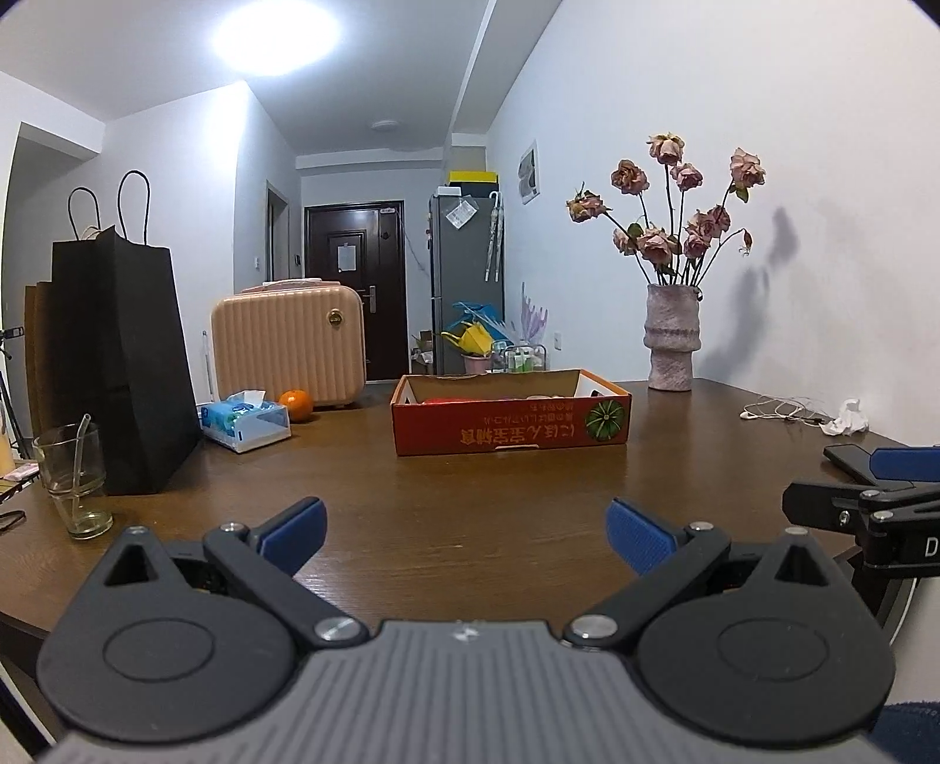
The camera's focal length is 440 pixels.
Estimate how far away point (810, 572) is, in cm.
6.4
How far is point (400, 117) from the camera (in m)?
3.557
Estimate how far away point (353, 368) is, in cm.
81.9
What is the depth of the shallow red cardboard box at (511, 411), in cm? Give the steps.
Real span ≈ 32.2 cm
Opposite edges: (392, 416), (630, 407)
Span in the image = sqrt((630 - 392)^2 + (416 - 407)^2) = 238 px
Distance from the camera = focal length * real span / span in the image = 440 * 32.2 / 238 = 59.5 cm
